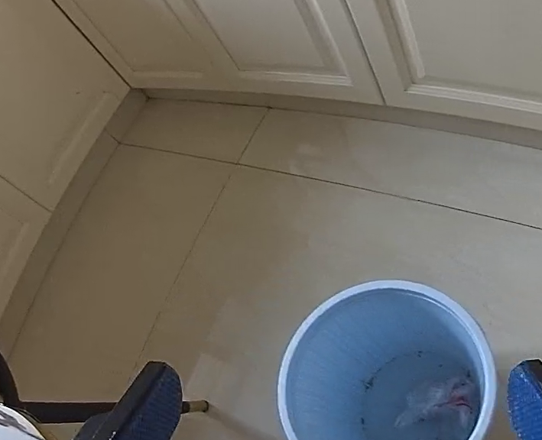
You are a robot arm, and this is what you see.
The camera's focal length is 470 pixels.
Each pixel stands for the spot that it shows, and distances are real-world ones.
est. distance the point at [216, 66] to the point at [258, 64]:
0.128 m
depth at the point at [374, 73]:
0.821 m
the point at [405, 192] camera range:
0.866 m
